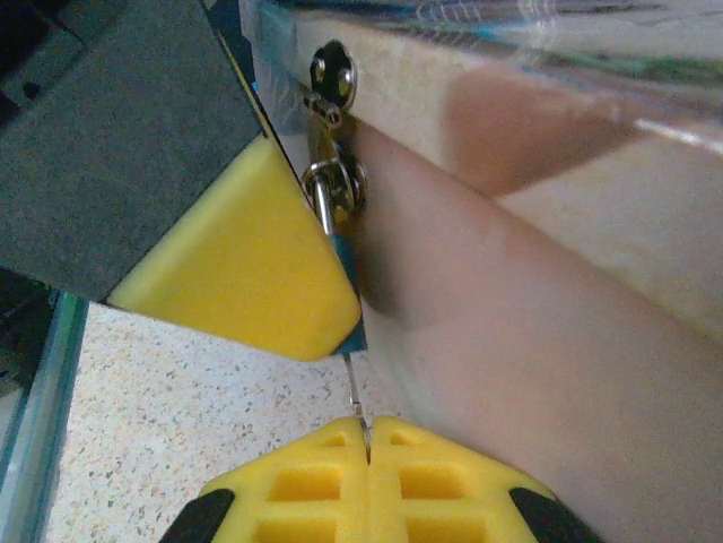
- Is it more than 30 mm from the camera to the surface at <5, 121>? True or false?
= true
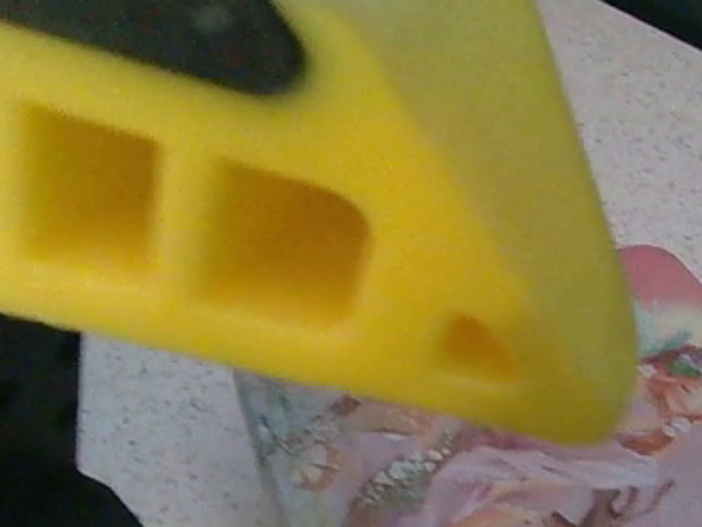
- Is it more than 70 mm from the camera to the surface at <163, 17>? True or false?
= false
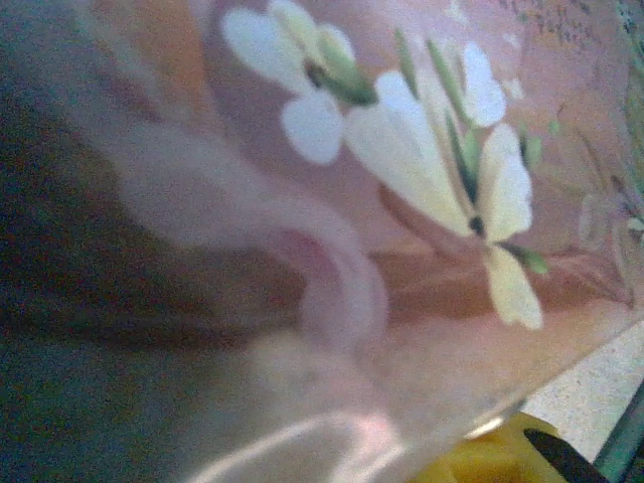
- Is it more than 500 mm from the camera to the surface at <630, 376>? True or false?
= false
